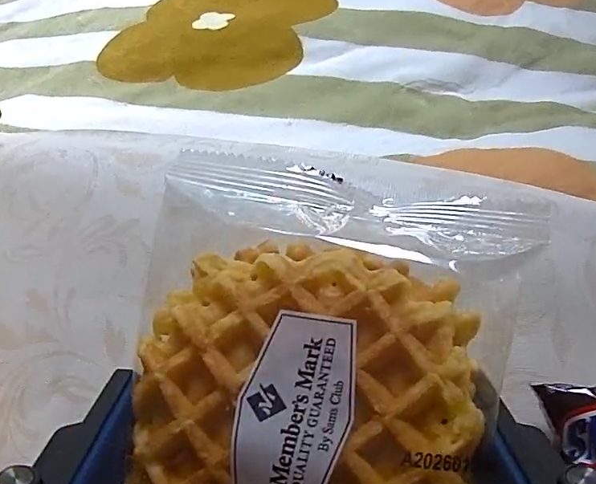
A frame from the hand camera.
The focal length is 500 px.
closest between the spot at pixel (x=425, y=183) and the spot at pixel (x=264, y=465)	spot at pixel (x=264, y=465)
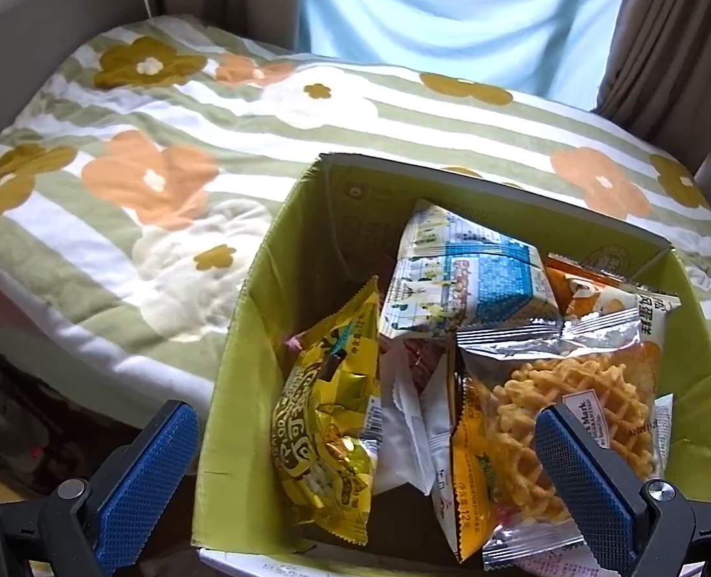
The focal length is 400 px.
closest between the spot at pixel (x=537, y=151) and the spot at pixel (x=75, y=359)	spot at pixel (x=75, y=359)
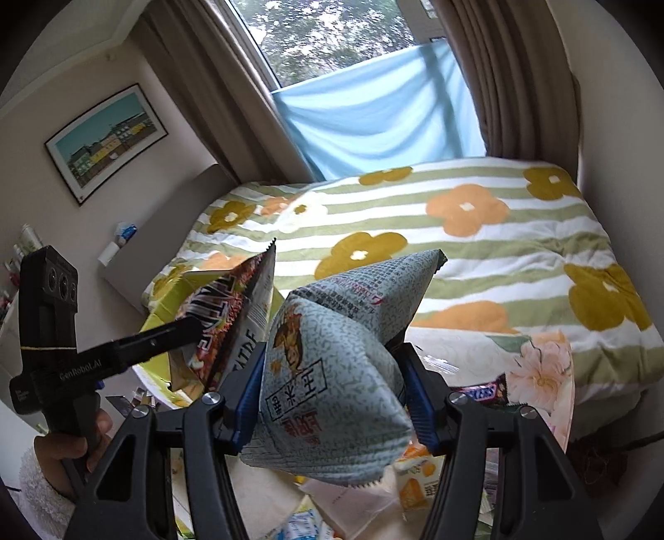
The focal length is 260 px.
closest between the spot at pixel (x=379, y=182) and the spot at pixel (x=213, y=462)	spot at pixel (x=213, y=462)
